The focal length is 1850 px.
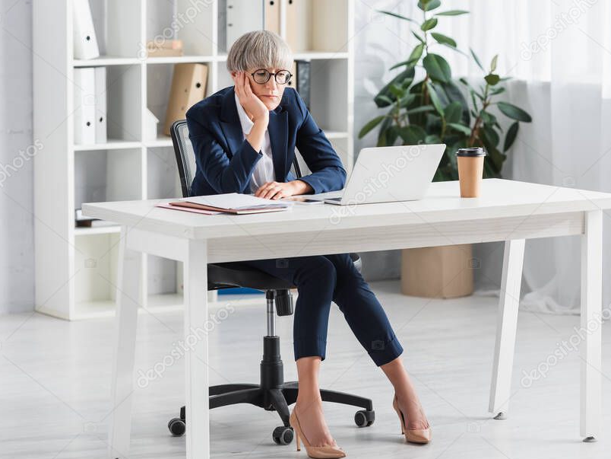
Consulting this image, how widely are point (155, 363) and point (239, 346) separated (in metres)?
0.52

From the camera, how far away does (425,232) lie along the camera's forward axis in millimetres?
4603

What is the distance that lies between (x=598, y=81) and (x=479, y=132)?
2.49 ft

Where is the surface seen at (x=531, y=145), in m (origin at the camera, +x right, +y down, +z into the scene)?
(1.02, -0.38, 8.31)

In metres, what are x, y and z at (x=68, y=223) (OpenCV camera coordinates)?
(-0.97, -0.02, 7.58)

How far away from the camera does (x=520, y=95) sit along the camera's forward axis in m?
8.45

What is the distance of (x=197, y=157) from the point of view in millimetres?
5122

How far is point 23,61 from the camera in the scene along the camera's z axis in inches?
304

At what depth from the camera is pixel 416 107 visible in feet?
28.0

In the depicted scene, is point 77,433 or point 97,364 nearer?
point 77,433

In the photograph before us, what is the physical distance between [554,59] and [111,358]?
252 centimetres

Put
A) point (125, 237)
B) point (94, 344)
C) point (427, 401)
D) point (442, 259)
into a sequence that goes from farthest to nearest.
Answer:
point (442, 259), point (94, 344), point (427, 401), point (125, 237)

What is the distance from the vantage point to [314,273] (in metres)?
4.82

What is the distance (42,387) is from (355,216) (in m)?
1.96

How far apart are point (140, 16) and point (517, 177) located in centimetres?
196

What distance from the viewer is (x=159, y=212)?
4.43 metres

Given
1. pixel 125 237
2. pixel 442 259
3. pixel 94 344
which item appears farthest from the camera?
pixel 442 259

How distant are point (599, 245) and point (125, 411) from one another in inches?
53.1

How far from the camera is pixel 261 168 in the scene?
5.27 m

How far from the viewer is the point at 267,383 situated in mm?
5299

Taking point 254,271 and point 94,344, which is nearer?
point 254,271

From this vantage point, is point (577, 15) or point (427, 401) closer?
point (427, 401)

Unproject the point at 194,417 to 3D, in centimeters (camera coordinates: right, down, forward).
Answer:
(-25, 42, 417)
